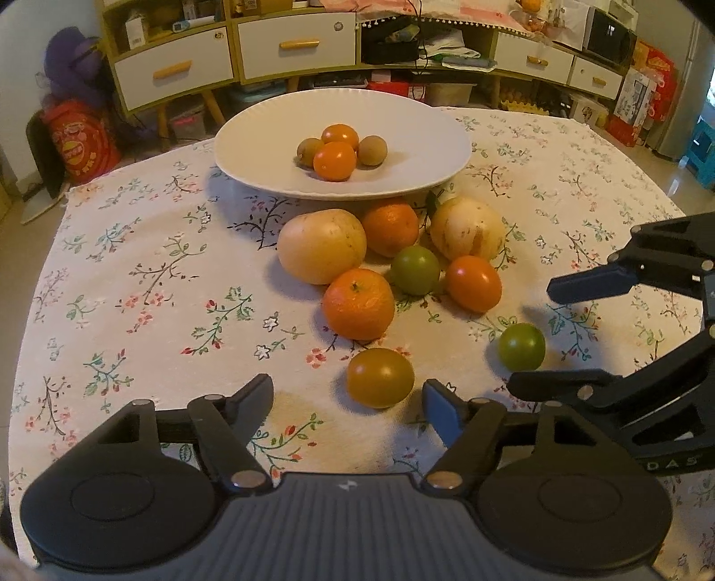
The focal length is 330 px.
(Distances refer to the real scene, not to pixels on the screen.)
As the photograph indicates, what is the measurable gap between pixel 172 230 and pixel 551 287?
0.264 meters

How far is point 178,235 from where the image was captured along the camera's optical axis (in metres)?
0.224

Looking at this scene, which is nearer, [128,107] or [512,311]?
[512,311]

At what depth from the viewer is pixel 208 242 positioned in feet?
0.726

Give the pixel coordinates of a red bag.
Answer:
(82, 143)

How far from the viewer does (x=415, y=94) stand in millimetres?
1005

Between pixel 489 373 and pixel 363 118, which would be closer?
pixel 489 373

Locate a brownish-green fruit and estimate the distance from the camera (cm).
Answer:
(380, 378), 14.5 cm

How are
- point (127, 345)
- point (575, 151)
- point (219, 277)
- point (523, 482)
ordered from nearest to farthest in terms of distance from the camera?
point (523, 482), point (127, 345), point (219, 277), point (575, 151)

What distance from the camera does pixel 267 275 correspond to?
20.4cm

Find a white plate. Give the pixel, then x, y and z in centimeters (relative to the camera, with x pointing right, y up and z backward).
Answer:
(250, 156), at (-7.7, 12.0, -24.1)

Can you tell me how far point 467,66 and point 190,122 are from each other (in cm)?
97.8

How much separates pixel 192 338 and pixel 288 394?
0.067 m

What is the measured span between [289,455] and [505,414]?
9.8cm

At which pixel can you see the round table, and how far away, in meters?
[111,277], 0.199 meters

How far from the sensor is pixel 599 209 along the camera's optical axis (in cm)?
25.2

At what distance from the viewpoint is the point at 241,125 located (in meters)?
0.256

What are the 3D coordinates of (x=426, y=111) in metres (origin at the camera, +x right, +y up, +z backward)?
(0.077, 0.188, -0.277)

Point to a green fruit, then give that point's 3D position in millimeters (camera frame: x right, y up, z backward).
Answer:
(522, 346), at (91, -21, -156)

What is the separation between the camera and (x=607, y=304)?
0.186 m

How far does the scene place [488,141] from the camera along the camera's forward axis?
30.9cm

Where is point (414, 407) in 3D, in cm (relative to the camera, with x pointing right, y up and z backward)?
(3.3, -5.0, -15.7)
